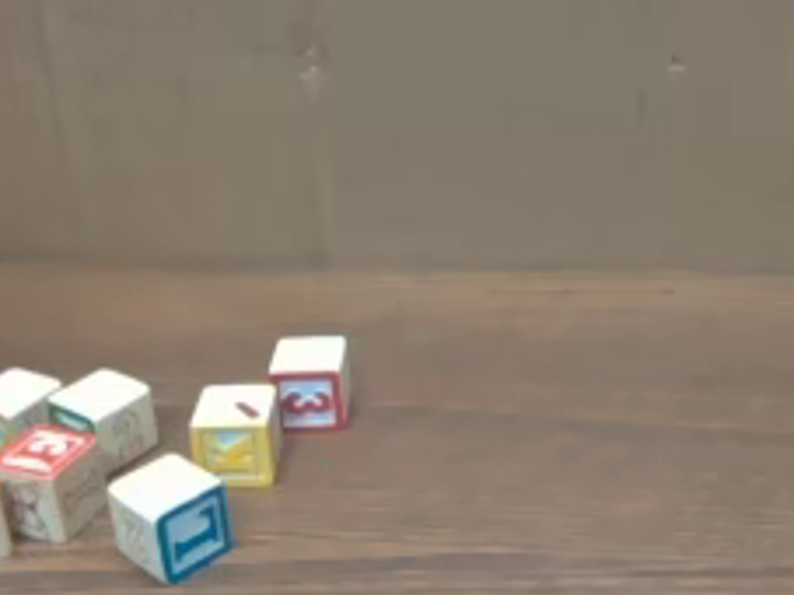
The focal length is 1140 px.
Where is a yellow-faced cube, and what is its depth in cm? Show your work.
Position in the image: (236, 407)
Edges: (234, 386), (234, 484)
Apparent size = 484 - 386 = 98 px
Actual size ~ 3.9 cm
Distance from the camera = focal length * actual size / apparent size = 1140 * 3.9 / 98 = 45.4 cm
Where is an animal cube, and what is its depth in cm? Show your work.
Position in the image: (166, 498)
Edges: (119, 544), (222, 493)
Apparent size = sqrt((222 - 119)**2 + (544 - 493)**2) = 115 px
Actual size ~ 4.1 cm
Distance from the camera = focal length * actual size / apparent size = 1140 * 4.1 / 115 = 40.6 cm
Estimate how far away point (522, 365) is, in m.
0.535
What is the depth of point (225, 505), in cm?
41.0
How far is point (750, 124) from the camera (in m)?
0.583
